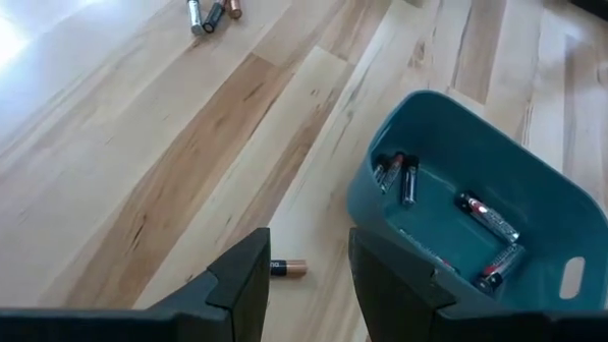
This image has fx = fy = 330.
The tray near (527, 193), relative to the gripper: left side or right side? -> right
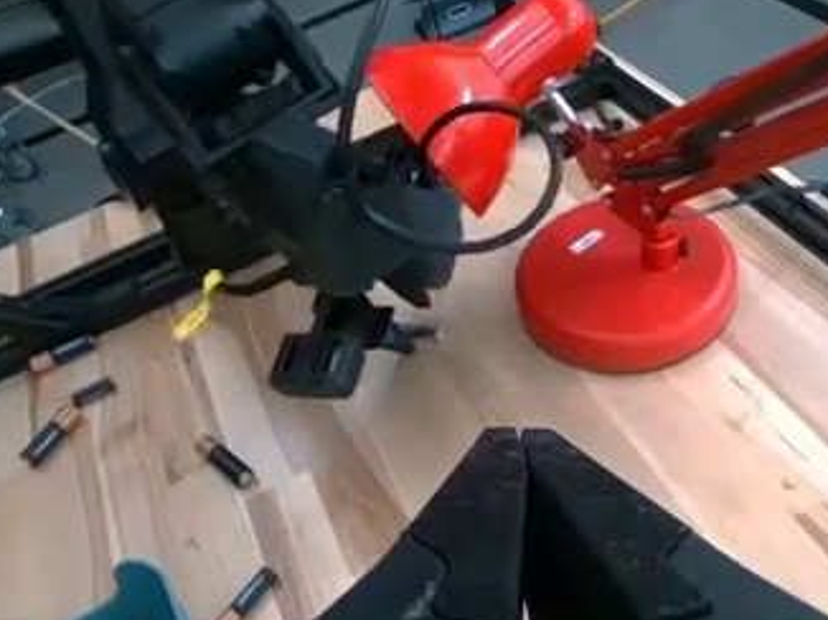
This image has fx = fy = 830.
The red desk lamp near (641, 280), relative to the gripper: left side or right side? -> right
